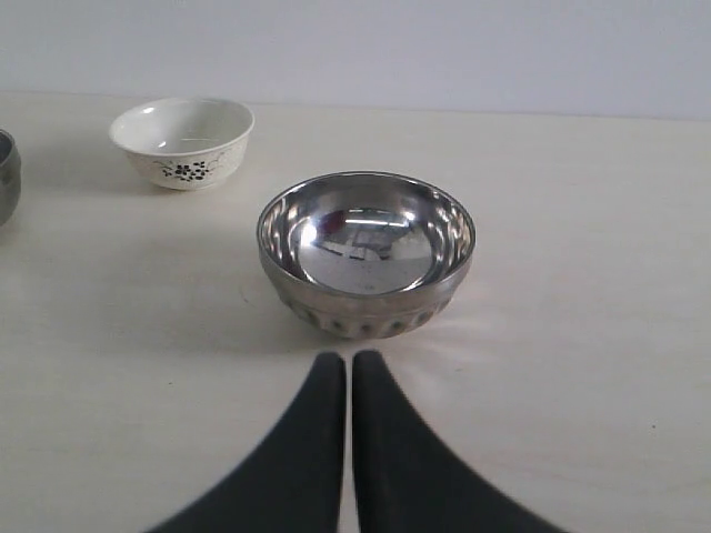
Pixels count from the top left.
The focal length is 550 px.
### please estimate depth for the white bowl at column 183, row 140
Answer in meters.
0.556

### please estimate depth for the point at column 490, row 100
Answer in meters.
0.648

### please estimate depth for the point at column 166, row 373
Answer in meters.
0.334

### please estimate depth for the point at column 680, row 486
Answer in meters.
0.280

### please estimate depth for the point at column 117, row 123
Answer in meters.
0.500

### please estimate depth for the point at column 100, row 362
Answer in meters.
0.341

